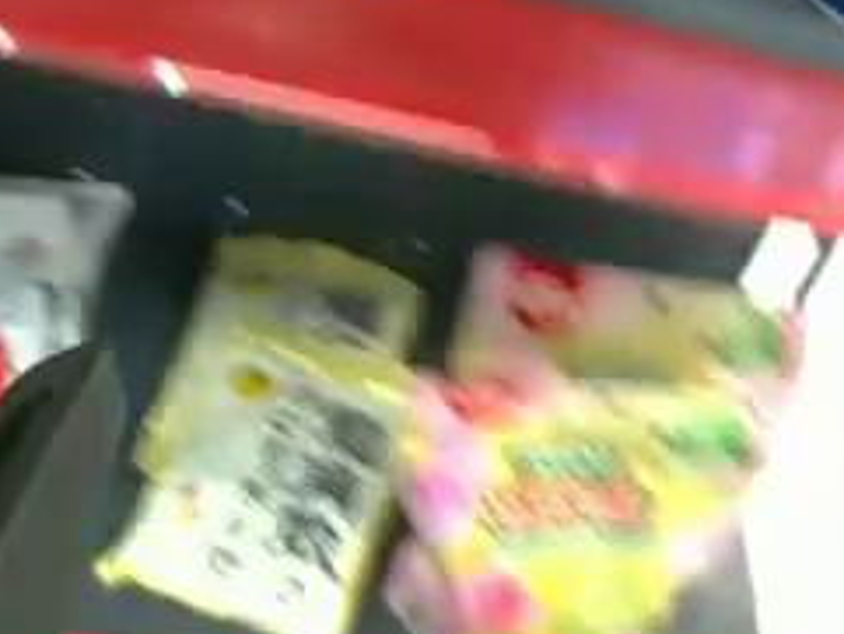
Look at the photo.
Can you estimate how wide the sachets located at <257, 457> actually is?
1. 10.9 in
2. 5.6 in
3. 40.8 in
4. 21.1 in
2
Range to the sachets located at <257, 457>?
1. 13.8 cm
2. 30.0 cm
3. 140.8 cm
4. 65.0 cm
4
